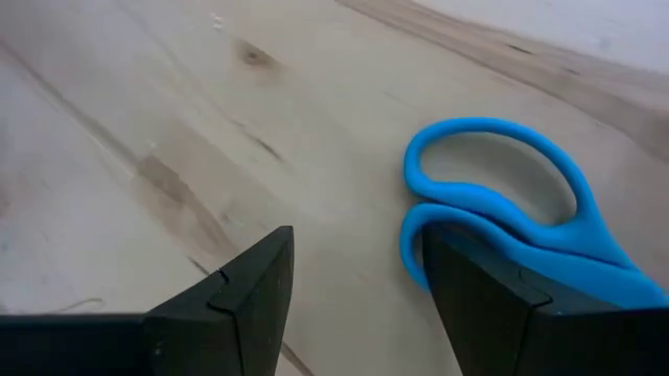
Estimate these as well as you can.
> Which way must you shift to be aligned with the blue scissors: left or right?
I'm going with right.
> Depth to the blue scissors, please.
Somewhere near 8.9cm.
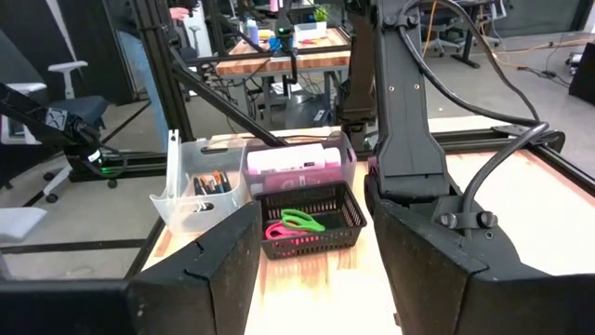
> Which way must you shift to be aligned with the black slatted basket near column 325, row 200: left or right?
I'm going with right.
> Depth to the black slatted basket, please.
Somewhere near 51.0cm.
